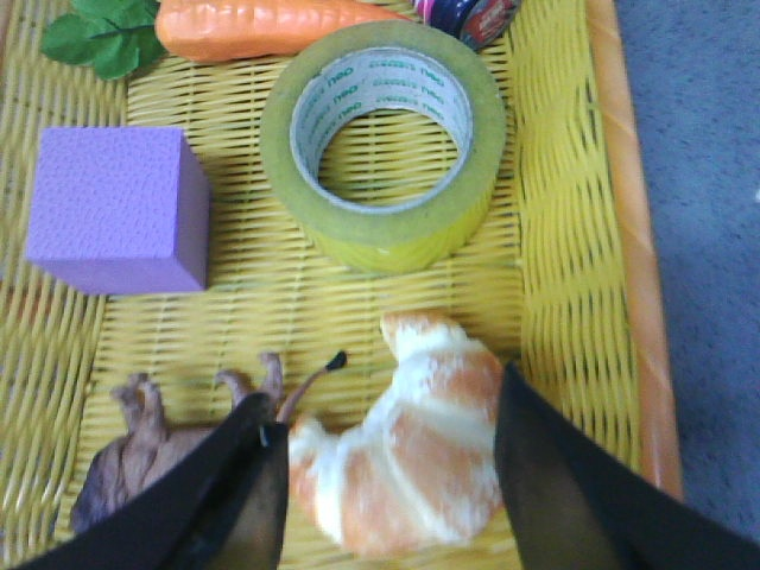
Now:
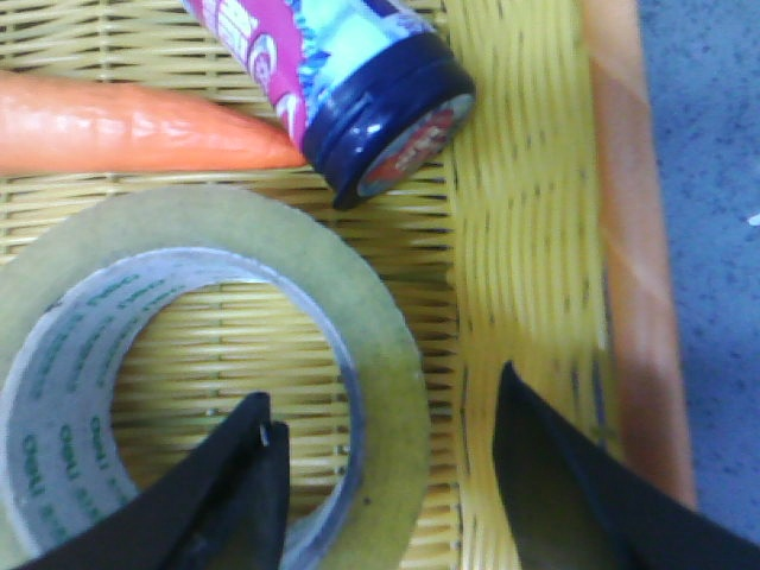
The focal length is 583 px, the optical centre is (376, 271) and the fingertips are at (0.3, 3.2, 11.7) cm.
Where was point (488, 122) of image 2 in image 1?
[529, 6]
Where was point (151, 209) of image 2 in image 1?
[362, 31]
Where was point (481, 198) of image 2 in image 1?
[528, 48]
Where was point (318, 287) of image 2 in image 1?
[447, 60]
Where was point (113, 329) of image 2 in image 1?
[326, 120]
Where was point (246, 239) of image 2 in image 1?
[410, 41]
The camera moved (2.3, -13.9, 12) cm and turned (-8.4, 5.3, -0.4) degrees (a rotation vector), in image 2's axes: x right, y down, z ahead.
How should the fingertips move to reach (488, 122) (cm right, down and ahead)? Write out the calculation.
Same point in image 1: (529, 6)
Lens distortion: small
Without the rotation = (529, 6) rotated by (8.4, -5.3, 0.4) degrees = (485, -97)
Parallax in y = -97 - 122 = -219 px
Pixels from centre = -97 - 271 = -368 px
Depth = (focal length * move down - pixels from centre * move ahead) / parallax = (583 * (-13.9) - (-368) * 12) / (-219) = (-8103.7 - (-4416)) / (-219) = -3687.7 / (-219) = 16.8 cm
Right of the camera = (x - centre x) * depth / focal length = (488 - 376) * 16.8 / 583 = 3.2 cm
Down from the camera = (y - centre y) * depth / focal length = (122 - 271) * 16.8 / 583 = -4.3 cm
From the fingertips = (right, down, depth) - fingertips = (3.2, -4.3, 16.8) - (0.3, 3.2, 11.7) = (2.9, -7.5, 5.1) cm
Would closing now pinch that exact spot? no
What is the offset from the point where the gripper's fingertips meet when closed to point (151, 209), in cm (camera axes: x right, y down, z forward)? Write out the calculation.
Same point in image 1: (362, 31)
Lens distortion: small
Without the rotation = (362, 31) rotated by (8.4, -5.3, 0.4) degrees = (307, -79)
Parallax in y = -79 - 209 = -288 px
Pixels from centre = -79 - 271 = -350 px
Depth = (focal length * move down - pixels from centre * move ahead) / parallax = (583 * (-13.9) - (-350) * 12) / (-288) = (-8103.7 - (-4200)) / (-288) = -3903.7 / (-288) = 13.6 cm
Right of the camera = (x - centre x) * depth / focal length = (151 - 376) * 13.6 / 583 = -5.2 cm
Down from the camera = (y - centre y) * depth / focal length = (209 - 271) * 13.6 / 583 = -1.4 cm
From the fingertips = (right, down, depth) - fingertips = (-5.2, -1.4, 13.6) - (0.3, 3.2, 11.7) = (-5.5, -4.6, 1.9) cm
Would closing now pinch that exact spot? no
